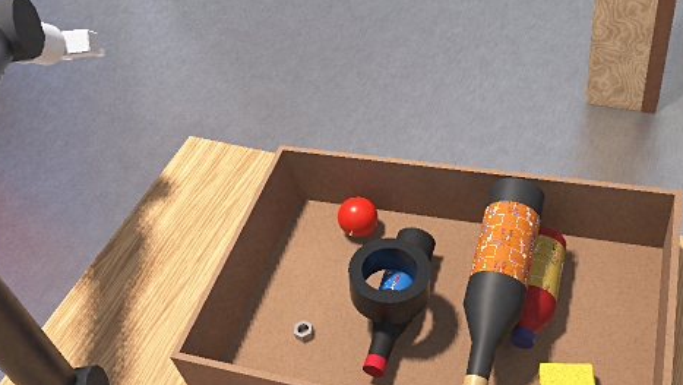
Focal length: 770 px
If I'm looking through this camera, how far away is the bottle at (541,287)? 40.7 inches
If I'm looking through this camera, how far away is the spot at pixel (259,356)? 43.7 inches
If I'm looking through this camera, how far away is the spot at pixel (435,315)? 43.6 inches
If I'm looking through this camera, how far away is the spot at pixel (446,296)? 44.4 inches
If I'm looking through this camera, how far away is the spot at pixel (376,264)? 42.7 inches
If I'm looking through this camera, how far away is the spot at pixel (215,376)? 39.1 inches
Where along the depth axis is the spot at pixel (242,174), counting from the camera? 54.5 inches
How far is the spot at pixel (321,360) from where the picture was taken? 42.8 inches
